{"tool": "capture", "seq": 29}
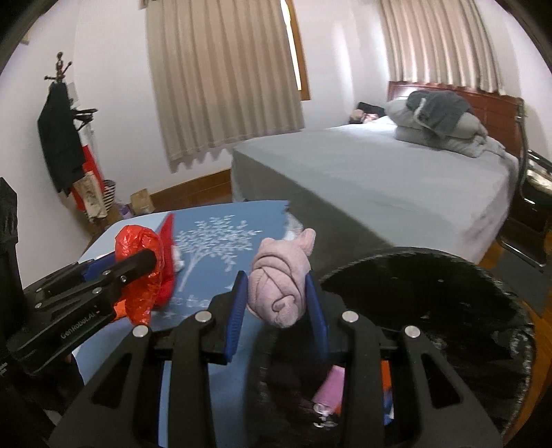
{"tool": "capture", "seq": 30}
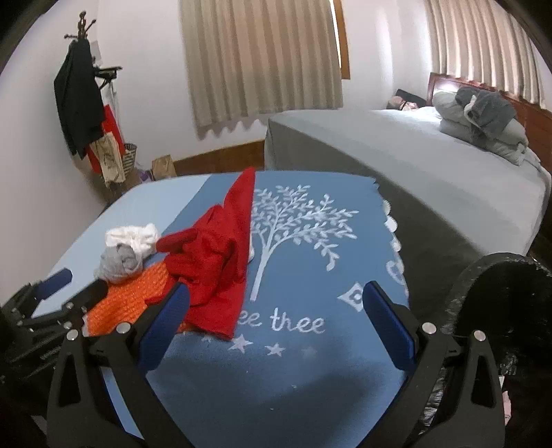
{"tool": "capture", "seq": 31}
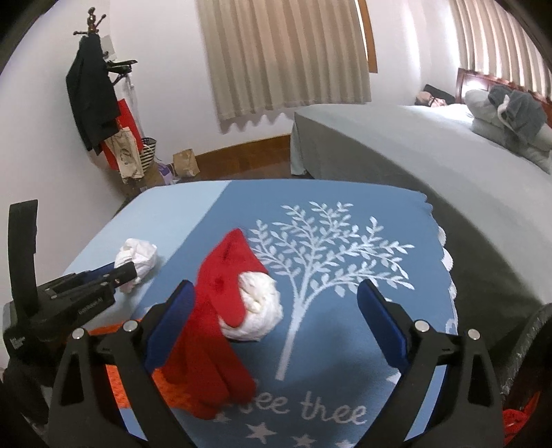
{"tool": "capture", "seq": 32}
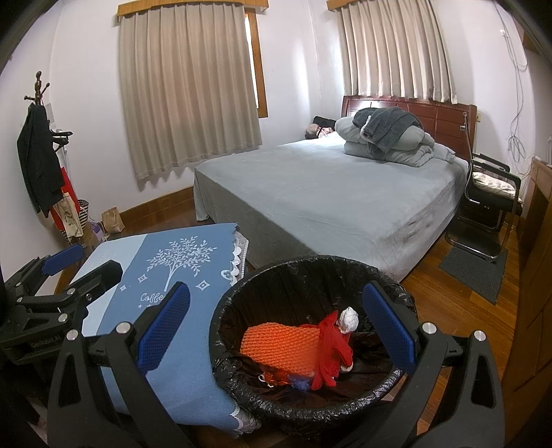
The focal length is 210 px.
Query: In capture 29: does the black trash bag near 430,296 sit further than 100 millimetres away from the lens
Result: Yes.
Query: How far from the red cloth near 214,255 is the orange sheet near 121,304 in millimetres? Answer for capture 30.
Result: Roughly 126 millimetres in a straight line.
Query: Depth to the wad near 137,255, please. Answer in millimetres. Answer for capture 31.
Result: I'd estimate 190 millimetres.
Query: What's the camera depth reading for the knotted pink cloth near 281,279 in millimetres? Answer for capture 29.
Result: 107 millimetres from the camera.
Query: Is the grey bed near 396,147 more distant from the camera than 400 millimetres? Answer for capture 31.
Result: Yes.
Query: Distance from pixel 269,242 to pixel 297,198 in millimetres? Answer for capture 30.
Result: I get 103 millimetres.
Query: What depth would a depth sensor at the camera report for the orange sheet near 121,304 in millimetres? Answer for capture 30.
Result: That's 161 millimetres.
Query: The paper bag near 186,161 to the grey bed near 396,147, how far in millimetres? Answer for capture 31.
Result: Somewhere around 1710 millimetres.
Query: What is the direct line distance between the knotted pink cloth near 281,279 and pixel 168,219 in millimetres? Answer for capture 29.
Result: The distance is about 246 millimetres.
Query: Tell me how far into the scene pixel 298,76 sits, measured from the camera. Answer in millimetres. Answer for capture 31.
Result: I'd say 1526 millimetres.
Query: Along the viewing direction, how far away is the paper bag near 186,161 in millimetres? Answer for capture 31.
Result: Close to 1729 millimetres.
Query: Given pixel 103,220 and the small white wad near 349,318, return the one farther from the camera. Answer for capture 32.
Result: Pixel 103,220 sits farther back.
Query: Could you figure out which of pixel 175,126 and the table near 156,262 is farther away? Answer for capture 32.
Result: pixel 175,126
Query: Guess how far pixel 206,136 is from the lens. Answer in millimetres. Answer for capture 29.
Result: Estimated at 1862 millimetres.
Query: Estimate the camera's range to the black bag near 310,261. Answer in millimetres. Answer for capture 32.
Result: Close to 425 millimetres.
